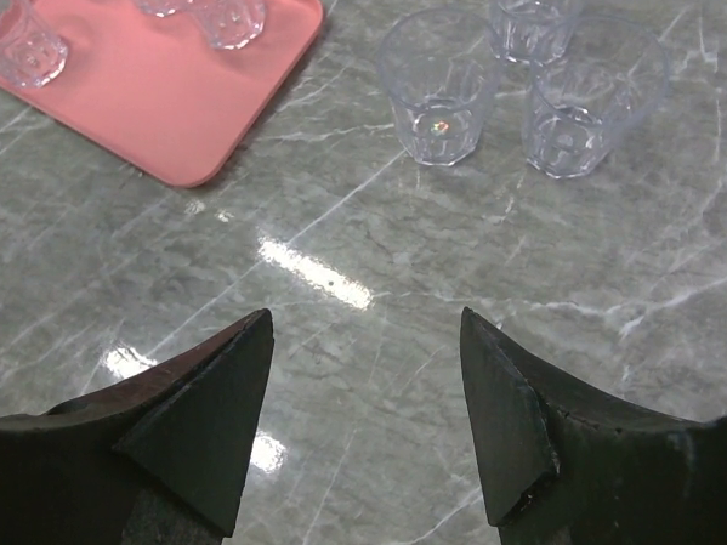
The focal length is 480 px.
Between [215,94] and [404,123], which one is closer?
[404,123]

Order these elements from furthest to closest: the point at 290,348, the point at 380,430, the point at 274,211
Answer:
the point at 274,211, the point at 290,348, the point at 380,430

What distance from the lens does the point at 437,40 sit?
413 millimetres

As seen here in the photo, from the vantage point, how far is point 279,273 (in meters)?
0.380

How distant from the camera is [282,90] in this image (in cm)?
42.6

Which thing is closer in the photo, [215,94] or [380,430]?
[380,430]

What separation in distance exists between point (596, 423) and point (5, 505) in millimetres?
70

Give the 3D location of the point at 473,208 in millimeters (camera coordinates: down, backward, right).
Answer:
(-50, -370, 87)

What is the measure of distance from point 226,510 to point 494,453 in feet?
0.199

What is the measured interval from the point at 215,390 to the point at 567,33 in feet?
1.405

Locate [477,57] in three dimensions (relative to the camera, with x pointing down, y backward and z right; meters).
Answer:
(-0.184, -0.400, 0.098)

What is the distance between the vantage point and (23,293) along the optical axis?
41.0 centimetres

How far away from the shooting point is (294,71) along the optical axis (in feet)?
1.409

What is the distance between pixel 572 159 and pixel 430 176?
108 mm

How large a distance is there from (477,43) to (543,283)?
0.217 meters

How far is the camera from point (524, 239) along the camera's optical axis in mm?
358

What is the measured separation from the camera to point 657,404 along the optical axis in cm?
31.5

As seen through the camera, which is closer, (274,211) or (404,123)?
(404,123)

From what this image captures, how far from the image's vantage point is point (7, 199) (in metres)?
0.438

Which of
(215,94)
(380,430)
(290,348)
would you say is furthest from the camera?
(215,94)

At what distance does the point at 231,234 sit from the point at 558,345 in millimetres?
267

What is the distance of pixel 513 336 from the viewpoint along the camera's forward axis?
0.340 m

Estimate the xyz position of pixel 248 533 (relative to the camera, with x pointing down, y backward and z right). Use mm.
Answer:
(180, -333, -79)
